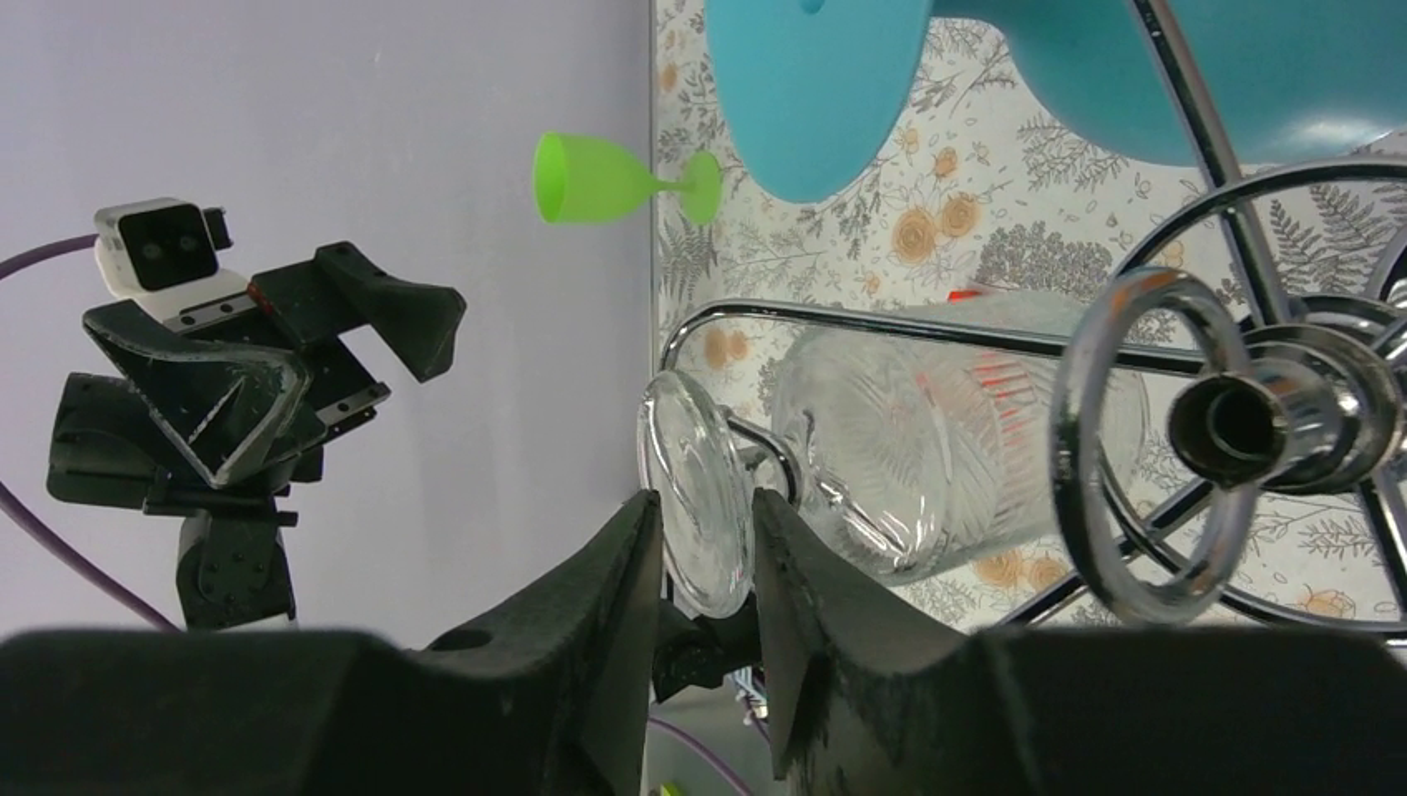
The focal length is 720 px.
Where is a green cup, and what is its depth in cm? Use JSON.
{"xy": [593, 181], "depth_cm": 64.6}
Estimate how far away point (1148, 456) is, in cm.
39.8
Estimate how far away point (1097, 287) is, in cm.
41.8
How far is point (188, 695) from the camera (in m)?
0.032
